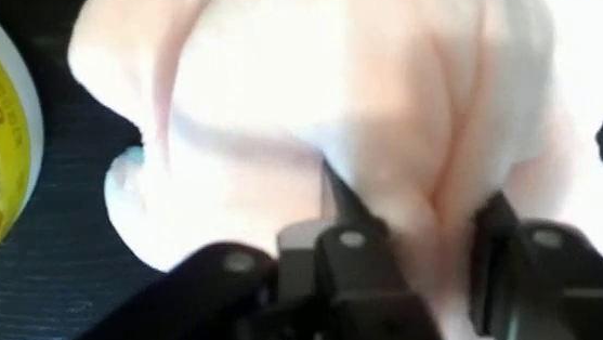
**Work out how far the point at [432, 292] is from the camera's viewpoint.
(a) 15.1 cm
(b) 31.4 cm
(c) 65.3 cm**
a

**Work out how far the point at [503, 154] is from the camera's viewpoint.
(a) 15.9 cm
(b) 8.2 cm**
a

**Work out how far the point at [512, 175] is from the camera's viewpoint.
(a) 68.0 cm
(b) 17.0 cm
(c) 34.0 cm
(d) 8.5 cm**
b

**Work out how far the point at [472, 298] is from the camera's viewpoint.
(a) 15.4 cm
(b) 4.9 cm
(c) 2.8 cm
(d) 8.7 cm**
a

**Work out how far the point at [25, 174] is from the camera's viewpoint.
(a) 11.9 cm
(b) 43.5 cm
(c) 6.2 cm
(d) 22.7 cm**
d

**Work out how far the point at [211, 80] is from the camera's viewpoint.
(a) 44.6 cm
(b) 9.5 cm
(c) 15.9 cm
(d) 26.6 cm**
c

